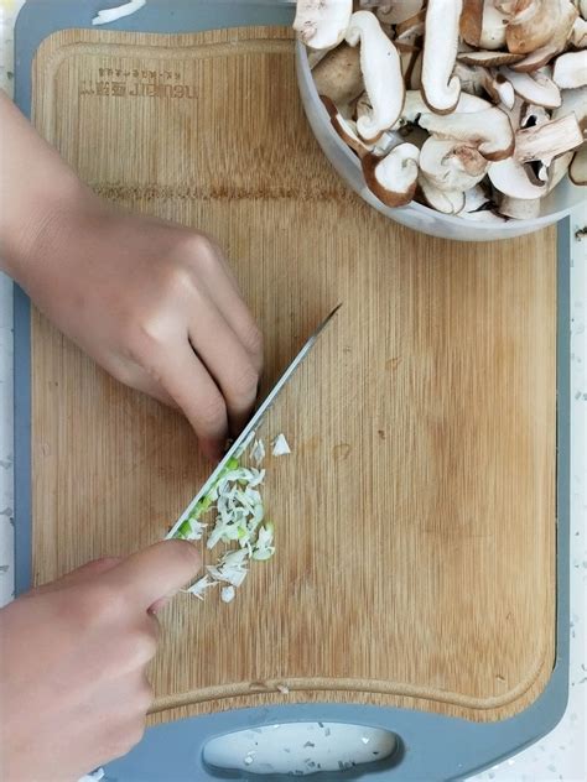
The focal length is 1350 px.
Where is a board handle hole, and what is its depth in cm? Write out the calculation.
Pixel: (302, 750)
Edges: (203, 755), (401, 747)
Size in pixels = √((401 − 203)² + (755 − 747)²) = 198 px
Physical size ≈ 10.5 cm
Depth = focal length × physical size / size in pixels = 1350 × 10.5 / 198 = 71.6 cm
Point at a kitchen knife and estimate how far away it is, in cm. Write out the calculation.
Pixel: (250, 426)
Edges: (169, 537), (339, 305)
Size in pixels = √((339 − 169)² + (537 − 305)²) = 288 px
Physical size ≈ 14.1 cm
Depth = focal length × physical size / size in pixels = 1350 × 14.1 / 288 = 66.1 cm
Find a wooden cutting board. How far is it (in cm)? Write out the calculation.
Pixel: (354, 415)
Edges: (131, 34), (468, 717)
Size in pixels = √((468 − 131)² + (717 − 34)²) = 762 px
Physical size ≈ 39.1 cm
Depth = focal length × physical size / size in pixels = 1350 × 39.1 / 762 = 69.3 cm
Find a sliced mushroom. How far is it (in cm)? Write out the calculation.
Pixel: (377, 74)
Edges: (368, 11), (383, 131)
Size in pixels = √((383 − 368)² + (131 − 11)²) = 121 px
Physical size ≈ 5.7 cm
Depth = focal length × physical size / size in pixels = 1350 × 5.7 / 121 = 63.6 cm
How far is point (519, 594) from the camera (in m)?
0.70
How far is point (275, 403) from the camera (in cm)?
69.2
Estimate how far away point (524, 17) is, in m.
0.64
